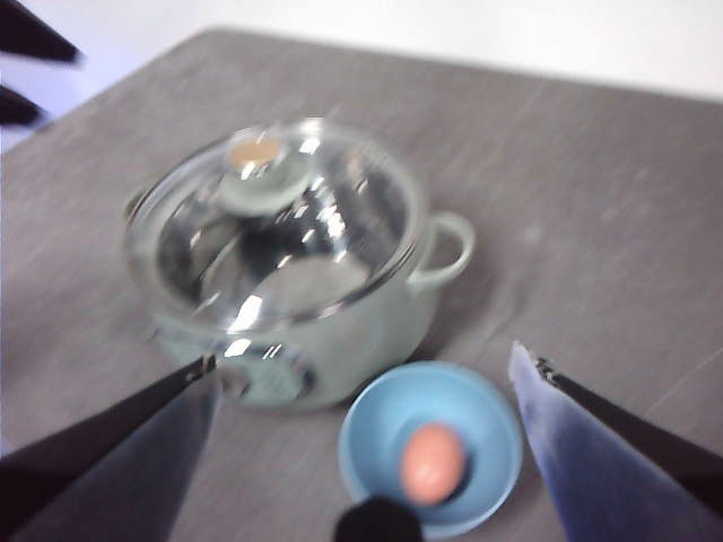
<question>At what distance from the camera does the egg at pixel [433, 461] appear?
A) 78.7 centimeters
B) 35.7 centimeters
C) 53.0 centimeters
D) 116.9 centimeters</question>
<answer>B</answer>
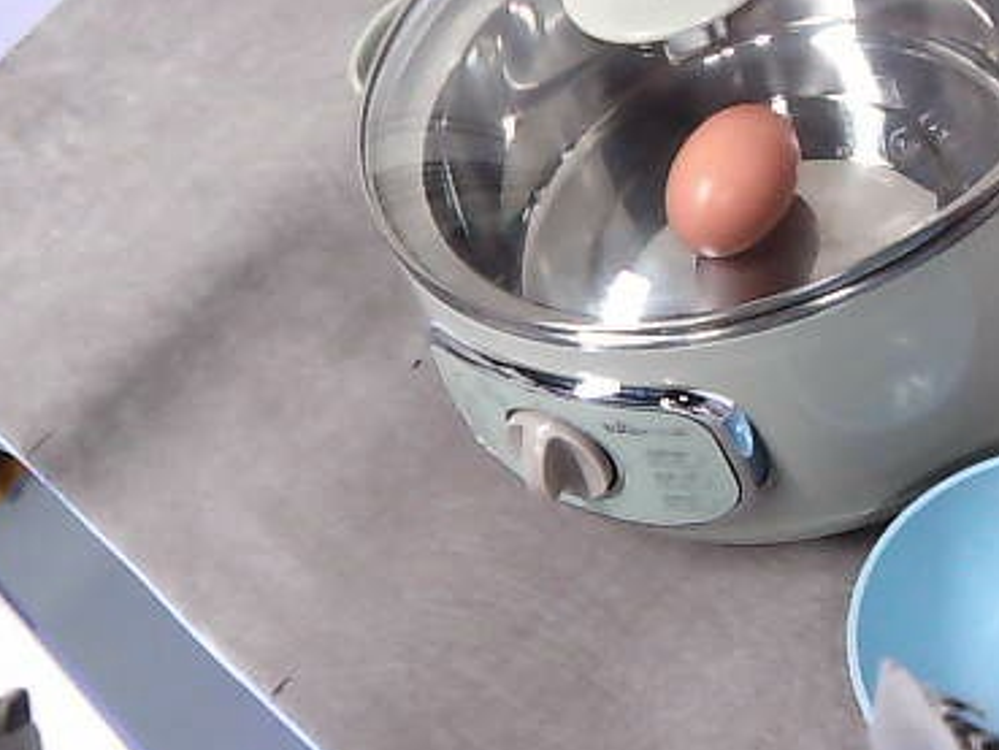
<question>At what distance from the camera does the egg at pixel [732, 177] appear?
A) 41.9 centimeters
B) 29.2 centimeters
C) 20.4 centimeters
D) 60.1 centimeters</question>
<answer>A</answer>
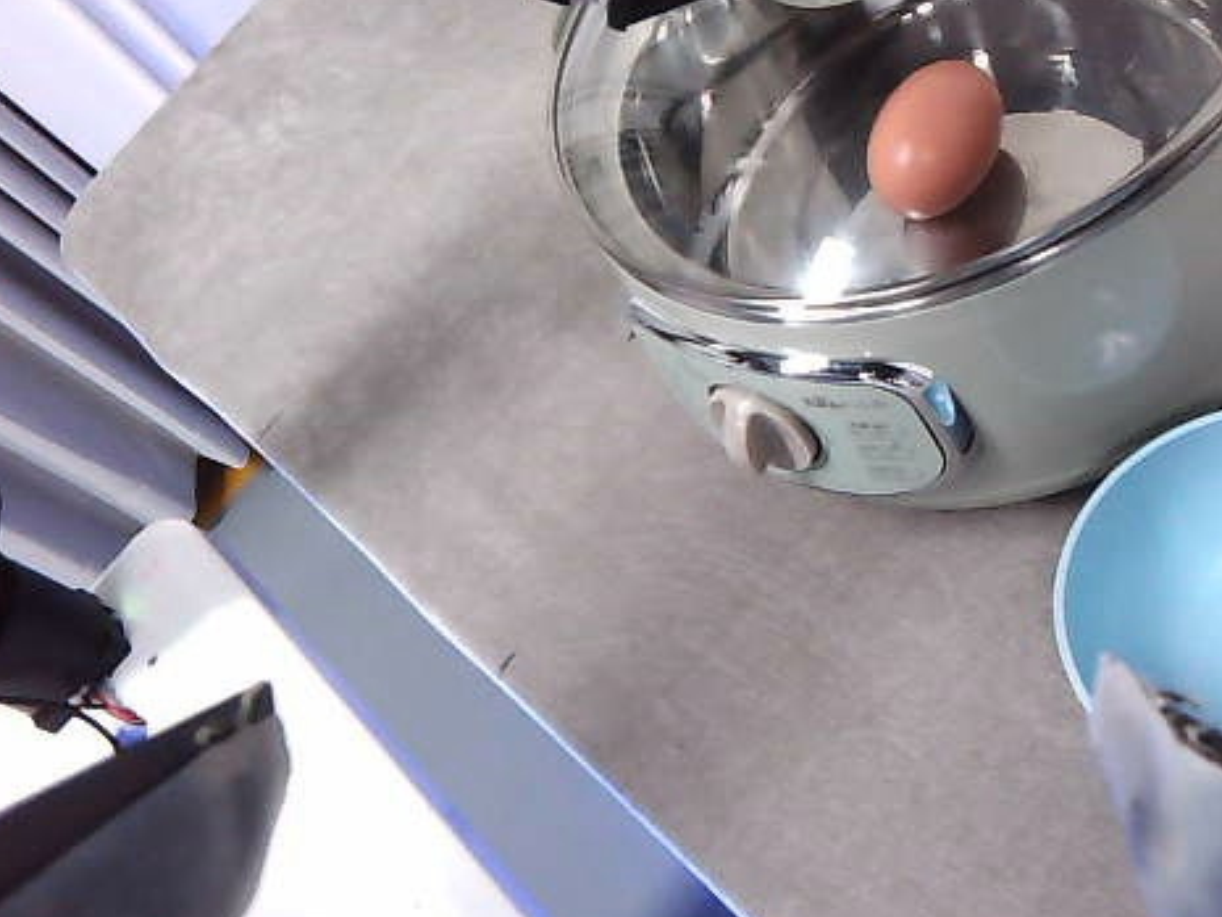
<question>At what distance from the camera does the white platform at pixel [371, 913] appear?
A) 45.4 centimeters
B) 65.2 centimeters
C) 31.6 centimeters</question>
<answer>A</answer>
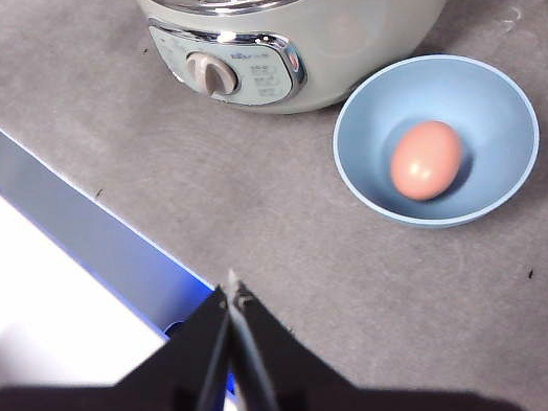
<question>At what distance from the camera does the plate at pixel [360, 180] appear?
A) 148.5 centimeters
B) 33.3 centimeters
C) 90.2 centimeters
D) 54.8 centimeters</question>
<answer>B</answer>
